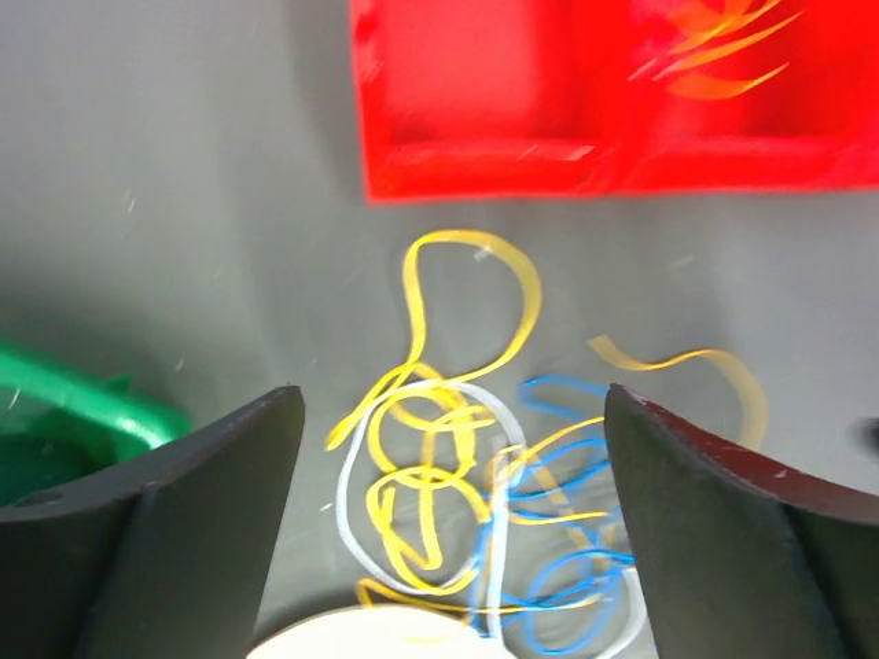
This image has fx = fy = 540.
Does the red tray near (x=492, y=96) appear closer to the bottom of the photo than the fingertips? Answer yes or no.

No

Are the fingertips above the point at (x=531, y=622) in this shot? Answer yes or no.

Yes

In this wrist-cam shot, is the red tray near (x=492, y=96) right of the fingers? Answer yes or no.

Yes

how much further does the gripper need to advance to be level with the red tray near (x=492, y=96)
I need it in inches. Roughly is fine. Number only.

8

